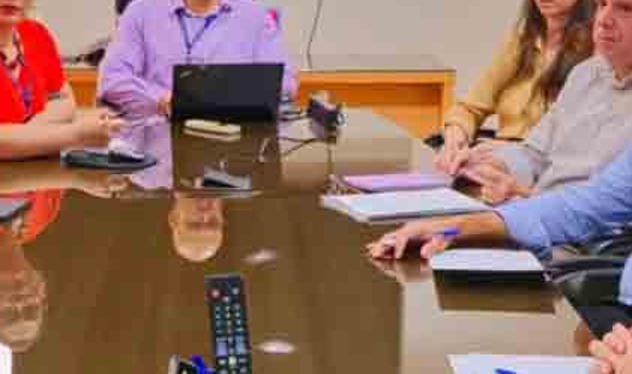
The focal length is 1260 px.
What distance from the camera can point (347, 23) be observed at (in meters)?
5.88

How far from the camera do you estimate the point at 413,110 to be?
214 inches

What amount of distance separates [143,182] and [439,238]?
2.77 ft

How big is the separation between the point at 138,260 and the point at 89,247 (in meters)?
0.14

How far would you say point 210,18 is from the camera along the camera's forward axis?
13.9 feet

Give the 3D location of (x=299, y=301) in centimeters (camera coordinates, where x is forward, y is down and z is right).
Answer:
(198, 18, -3)

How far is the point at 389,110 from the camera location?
17.8 ft

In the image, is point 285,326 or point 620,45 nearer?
point 285,326

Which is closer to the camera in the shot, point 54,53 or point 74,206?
point 74,206

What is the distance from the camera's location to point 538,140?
3.36 m

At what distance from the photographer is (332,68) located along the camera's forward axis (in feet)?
17.4

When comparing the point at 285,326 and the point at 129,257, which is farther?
the point at 129,257

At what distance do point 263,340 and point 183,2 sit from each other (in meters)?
2.57

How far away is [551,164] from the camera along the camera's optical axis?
3.27 metres

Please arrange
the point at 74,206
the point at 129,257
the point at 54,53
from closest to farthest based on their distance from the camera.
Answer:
the point at 129,257
the point at 74,206
the point at 54,53

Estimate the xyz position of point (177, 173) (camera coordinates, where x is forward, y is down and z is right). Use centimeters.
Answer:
(297, -3, -33)

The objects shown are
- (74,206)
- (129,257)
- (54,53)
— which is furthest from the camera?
(54,53)

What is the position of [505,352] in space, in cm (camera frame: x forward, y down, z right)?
(178, 23, 26)

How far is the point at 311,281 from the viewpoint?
6.85 ft

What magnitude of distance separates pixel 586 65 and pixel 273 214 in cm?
111

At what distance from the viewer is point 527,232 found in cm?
246

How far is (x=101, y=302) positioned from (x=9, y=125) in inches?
56.3

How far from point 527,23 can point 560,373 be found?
236cm
